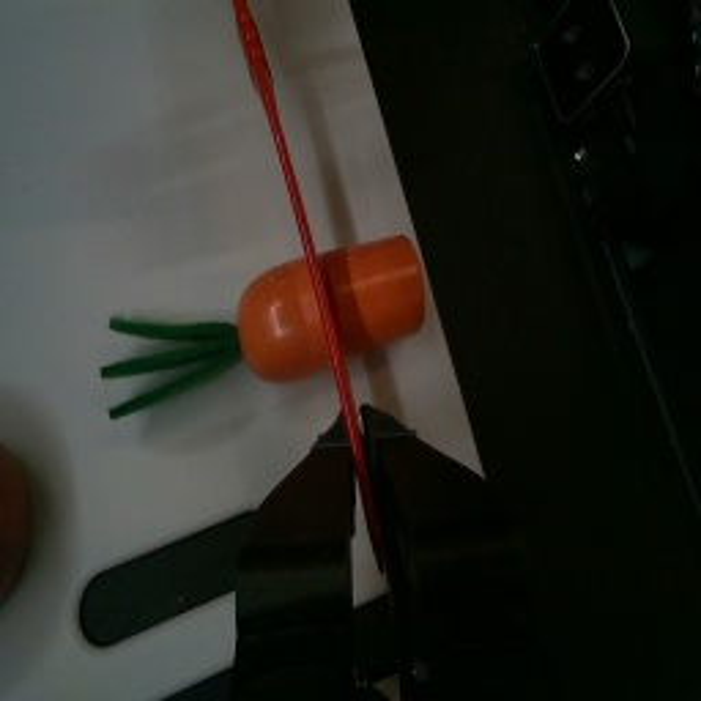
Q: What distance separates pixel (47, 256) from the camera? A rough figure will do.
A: 20 centimeters
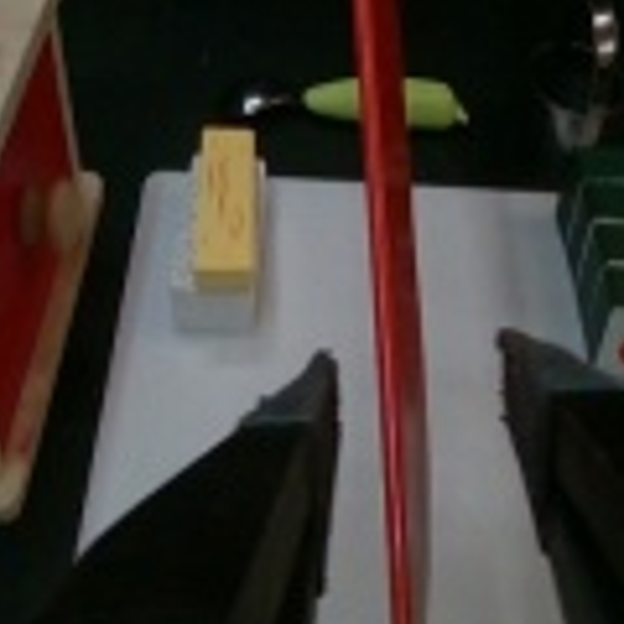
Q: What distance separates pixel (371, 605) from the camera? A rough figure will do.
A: 31 centimeters
